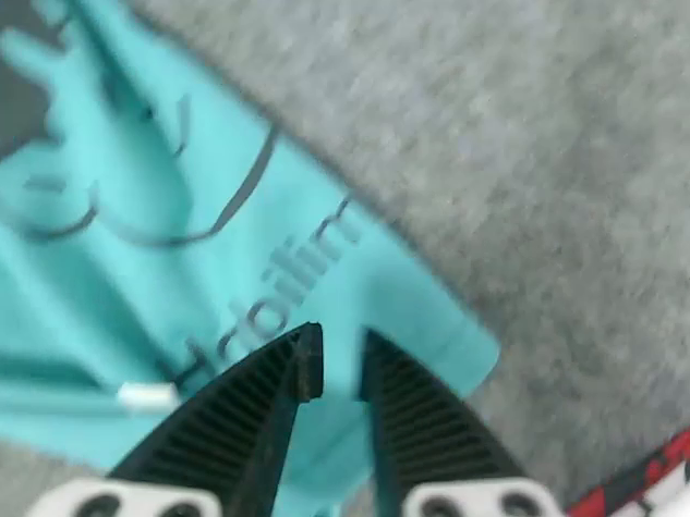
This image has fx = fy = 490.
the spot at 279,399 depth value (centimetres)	10.3
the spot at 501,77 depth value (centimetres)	16.6
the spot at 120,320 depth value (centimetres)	16.1
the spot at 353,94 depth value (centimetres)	16.1
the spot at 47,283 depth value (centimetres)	15.5
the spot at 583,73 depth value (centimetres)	16.9
